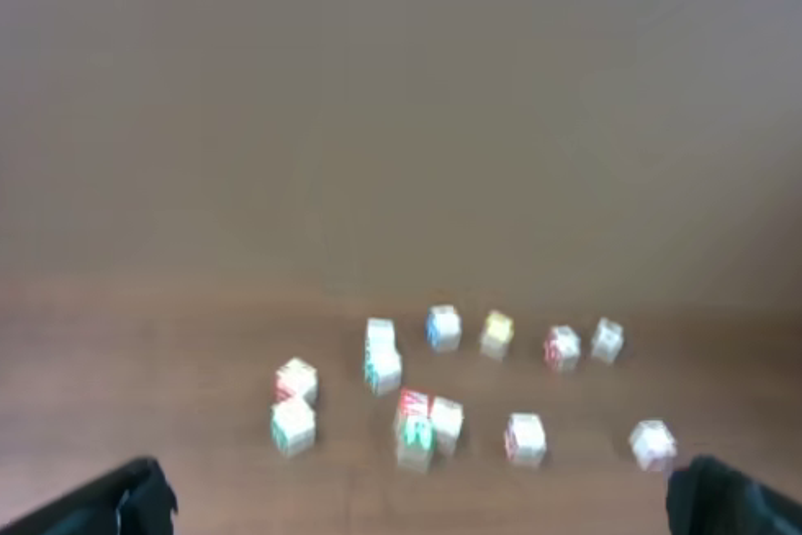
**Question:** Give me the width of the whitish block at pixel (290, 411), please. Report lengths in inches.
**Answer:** Close to 1.5 inches.

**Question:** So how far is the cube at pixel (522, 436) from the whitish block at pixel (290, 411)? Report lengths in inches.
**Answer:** Somewhere around 8.9 inches.

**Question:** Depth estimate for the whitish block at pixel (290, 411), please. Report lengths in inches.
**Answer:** Estimated at 19.3 inches.

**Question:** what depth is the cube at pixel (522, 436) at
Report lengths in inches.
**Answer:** About 20.7 inches from the camera.

